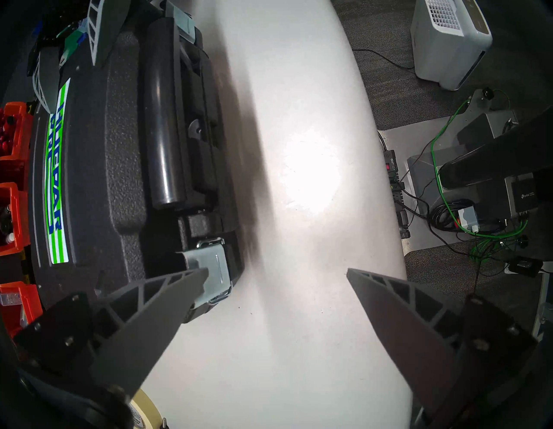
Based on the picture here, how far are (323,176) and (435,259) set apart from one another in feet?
3.156

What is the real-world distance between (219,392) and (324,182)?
26.4 cm

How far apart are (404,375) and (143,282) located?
103 mm

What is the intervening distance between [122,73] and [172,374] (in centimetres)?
32.7

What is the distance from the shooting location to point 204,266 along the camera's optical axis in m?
0.125

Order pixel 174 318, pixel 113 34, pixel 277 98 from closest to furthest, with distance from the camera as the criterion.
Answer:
pixel 174 318
pixel 113 34
pixel 277 98

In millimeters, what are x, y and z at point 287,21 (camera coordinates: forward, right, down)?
(185, 12, -199)

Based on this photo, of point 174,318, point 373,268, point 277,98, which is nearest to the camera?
point 174,318

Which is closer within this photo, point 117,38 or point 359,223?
point 117,38

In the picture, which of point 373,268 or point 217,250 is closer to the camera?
point 217,250

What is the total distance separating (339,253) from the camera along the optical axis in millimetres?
176

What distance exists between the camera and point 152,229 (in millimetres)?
107

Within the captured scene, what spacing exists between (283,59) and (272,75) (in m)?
0.019

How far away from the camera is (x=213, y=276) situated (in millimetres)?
129

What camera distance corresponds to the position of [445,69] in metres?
0.696

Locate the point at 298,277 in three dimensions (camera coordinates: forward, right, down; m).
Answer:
(0.187, 0.020, 0.056)

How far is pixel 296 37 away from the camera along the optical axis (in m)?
0.183

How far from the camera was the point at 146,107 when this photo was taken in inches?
4.08

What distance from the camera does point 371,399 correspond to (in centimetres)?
16.7

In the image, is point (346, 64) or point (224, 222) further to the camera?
point (346, 64)

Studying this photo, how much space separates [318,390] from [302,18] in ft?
1.215

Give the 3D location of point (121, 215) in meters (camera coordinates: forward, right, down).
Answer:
(0.098, -0.078, 0.000)

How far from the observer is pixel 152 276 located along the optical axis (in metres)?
0.103
